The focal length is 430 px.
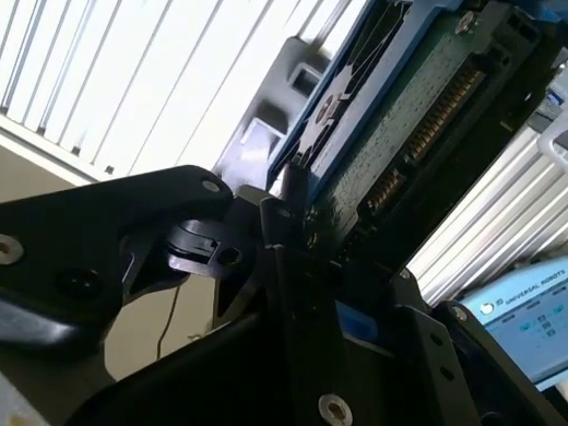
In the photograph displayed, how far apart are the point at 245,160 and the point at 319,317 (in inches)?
16.21

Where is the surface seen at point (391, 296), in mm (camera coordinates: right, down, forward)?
(29, 23, 115)

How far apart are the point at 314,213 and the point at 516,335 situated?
55.1cm

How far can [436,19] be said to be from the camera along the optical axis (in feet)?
0.380

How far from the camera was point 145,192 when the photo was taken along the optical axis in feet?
0.322

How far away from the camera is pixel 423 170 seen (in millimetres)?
103

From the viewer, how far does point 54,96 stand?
0.478 m

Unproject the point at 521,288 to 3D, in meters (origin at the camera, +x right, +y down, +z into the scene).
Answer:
(0.298, 0.095, 0.522)

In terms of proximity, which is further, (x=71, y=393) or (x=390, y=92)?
(x=390, y=92)

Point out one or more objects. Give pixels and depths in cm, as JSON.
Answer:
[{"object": "disk", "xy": [395, 127], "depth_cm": 11.2}]

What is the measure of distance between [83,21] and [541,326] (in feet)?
2.130

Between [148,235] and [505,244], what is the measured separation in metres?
0.528

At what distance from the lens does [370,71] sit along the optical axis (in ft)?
0.482

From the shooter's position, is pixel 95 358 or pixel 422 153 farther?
pixel 422 153

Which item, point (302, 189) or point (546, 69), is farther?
point (302, 189)

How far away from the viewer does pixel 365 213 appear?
11.1 centimetres

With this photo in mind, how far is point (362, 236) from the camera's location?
0.111 m

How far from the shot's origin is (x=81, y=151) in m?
0.507
